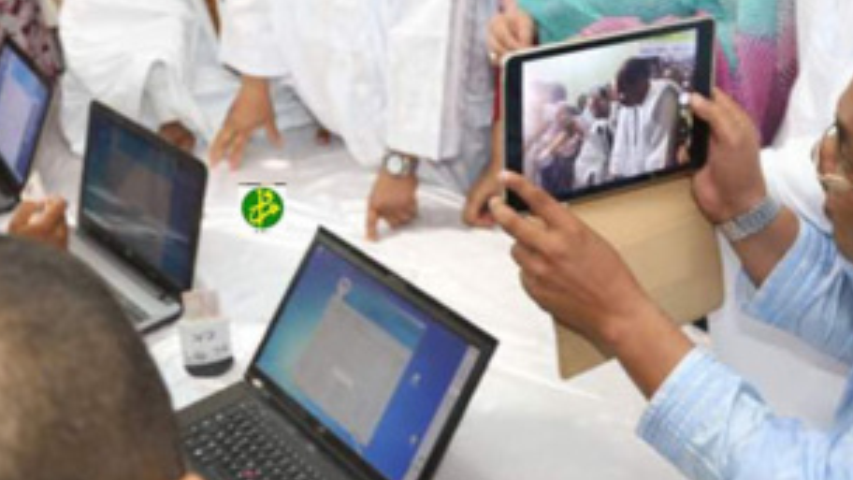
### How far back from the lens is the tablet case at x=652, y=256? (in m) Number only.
1.527

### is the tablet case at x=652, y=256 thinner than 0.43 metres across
Yes.

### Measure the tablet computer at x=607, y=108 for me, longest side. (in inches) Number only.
9.0

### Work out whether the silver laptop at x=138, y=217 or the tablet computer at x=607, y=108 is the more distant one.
silver laptop

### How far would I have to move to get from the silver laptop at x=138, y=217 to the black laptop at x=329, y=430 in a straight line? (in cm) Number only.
53.8

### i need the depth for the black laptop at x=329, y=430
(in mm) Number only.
1550

